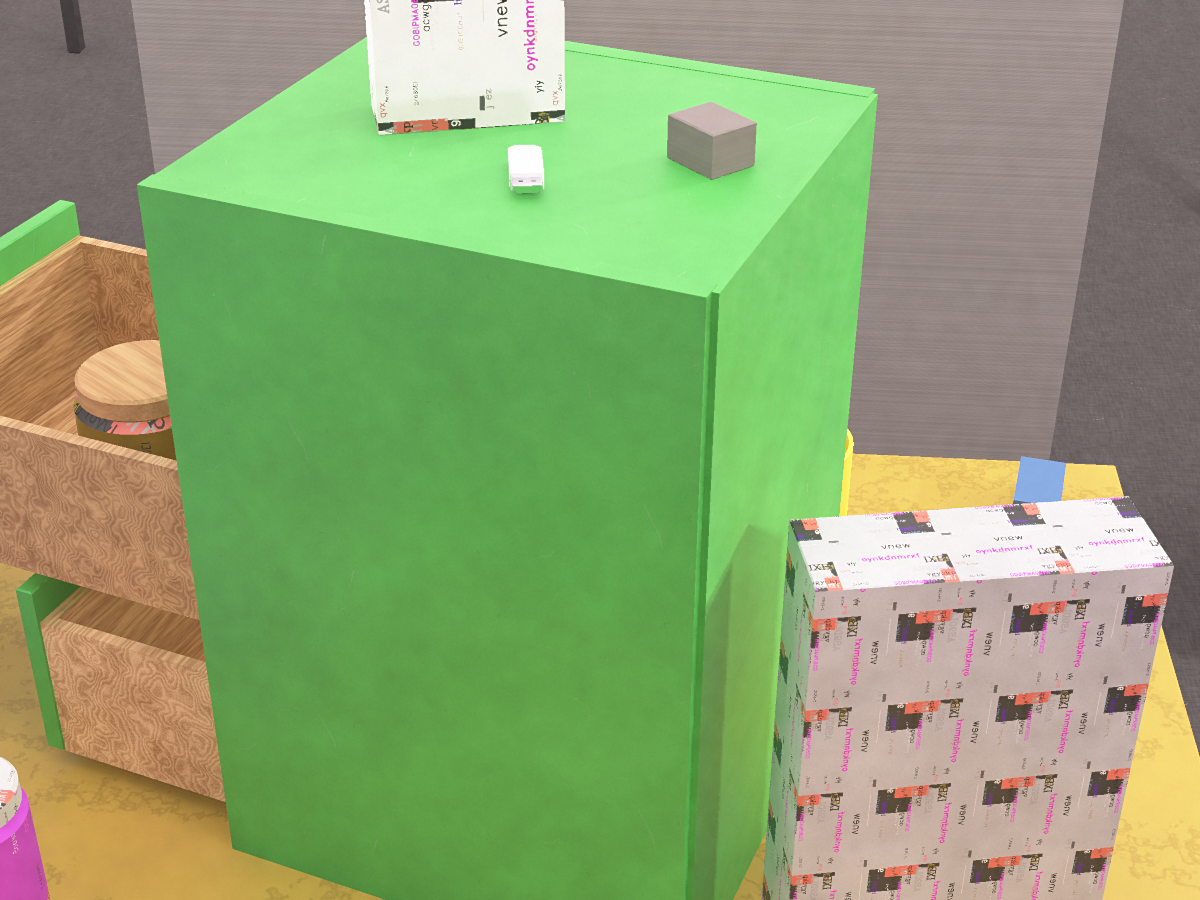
**Question:** I'd like to know which is nearer the camera: the plug at (525, 169) or the spot at (267, 759).
**Answer:** the plug at (525, 169)

**Question:** Looking at this photo, is the spot at (1182, 864) or the spot at (430, 382) farther from where the picture was taken?
**Answer:** the spot at (1182, 864)

**Question:** Does the block at (711, 140) sit beyond the 20 in mark from the camera? Answer yes or no.
**Answer:** yes

**Question:** Any idea how far the spot at (430, 382) is from the spot at (267, 759)?
**Answer:** 12.1 in

